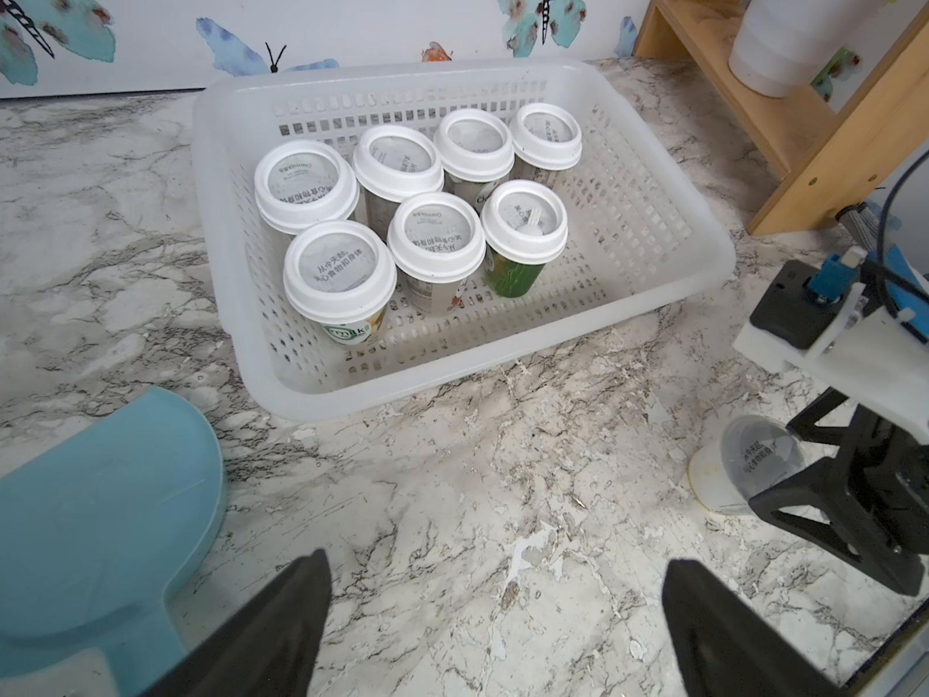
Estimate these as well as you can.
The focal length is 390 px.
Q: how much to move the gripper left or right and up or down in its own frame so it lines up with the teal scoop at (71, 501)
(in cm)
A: The gripper should go 26.6 centimeters left and 9.8 centimeters down.
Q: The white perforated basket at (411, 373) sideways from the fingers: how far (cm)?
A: 4.5 centimeters left, more or less.
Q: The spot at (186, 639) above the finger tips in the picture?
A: No.
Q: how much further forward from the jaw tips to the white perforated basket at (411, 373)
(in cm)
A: Something like 12.1 centimeters.
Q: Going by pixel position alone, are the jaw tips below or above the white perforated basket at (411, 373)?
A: The jaw tips appear below the white perforated basket at (411, 373) in the photo.
